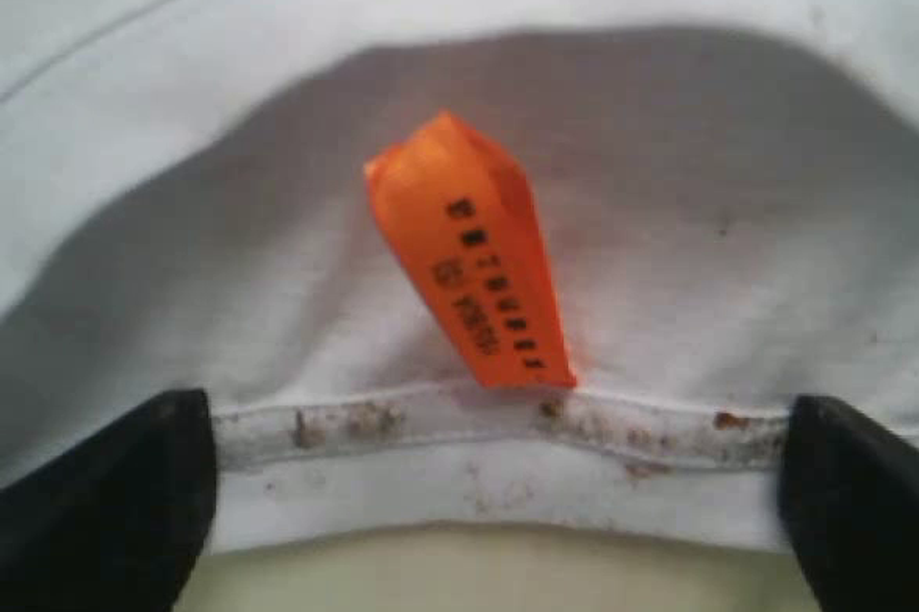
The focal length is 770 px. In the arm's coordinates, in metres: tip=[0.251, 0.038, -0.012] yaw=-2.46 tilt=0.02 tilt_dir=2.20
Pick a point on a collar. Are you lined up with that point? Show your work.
Collar: at (501, 429)
Going straight down, the gripper lands at: (508, 450)
Error right in the picture ≈ -0.002 m
Error up in the picture ≈ 0.004 m
Picture right, in the arm's axes = (cos(yaw), sin(yaw)) = (cos(-2.46), sin(-2.46)) = (-0.777, -0.630)
Picture up, in the arm's axes = (-sin(yaw), cos(yaw)) = (0.630, -0.777)
Move = error right × picture right + error up × picture up = -0.002 × (-0.777, -0.630) + 0.004 × (0.630, -0.777) = (0.004, -0.002) m
Target = tip + move = (0.251, 0.038) + (0.004, -0.002) = (0.255, 0.036) m
Distance to move = √(0.004² + (-0.002)²) = 0.004 m
Lined up (within 0.02 m)? 0.004 < 0.02, so yes
